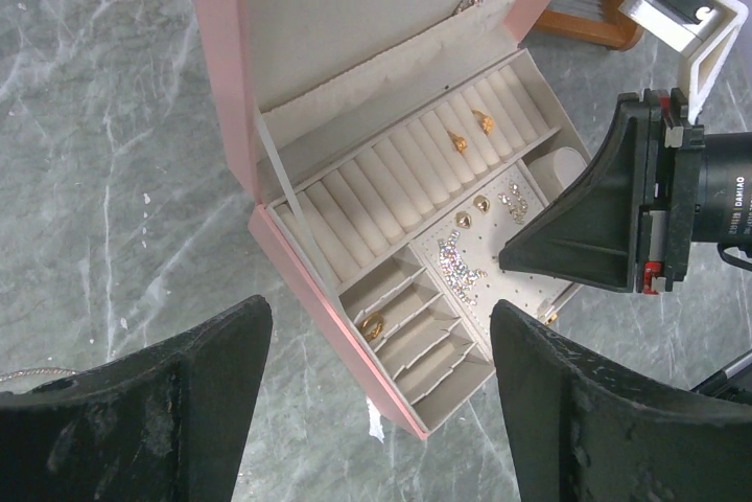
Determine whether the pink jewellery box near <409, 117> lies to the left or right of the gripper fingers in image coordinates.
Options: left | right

right

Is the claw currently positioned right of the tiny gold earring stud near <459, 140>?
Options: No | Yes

No

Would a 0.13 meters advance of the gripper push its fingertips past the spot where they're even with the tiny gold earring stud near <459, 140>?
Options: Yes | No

No

